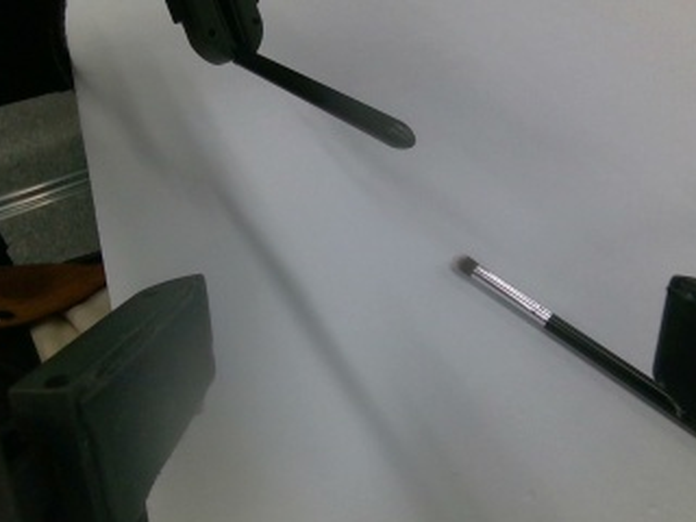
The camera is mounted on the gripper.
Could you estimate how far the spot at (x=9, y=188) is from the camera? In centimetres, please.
123.0 centimetres

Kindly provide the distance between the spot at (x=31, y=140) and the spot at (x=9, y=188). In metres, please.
0.186 metres

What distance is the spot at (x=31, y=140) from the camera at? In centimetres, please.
134.3 centimetres

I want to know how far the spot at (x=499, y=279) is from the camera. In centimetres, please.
21.4 centimetres

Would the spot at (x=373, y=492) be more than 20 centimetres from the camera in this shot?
Nope

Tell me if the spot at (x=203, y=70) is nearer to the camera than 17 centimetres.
Nope

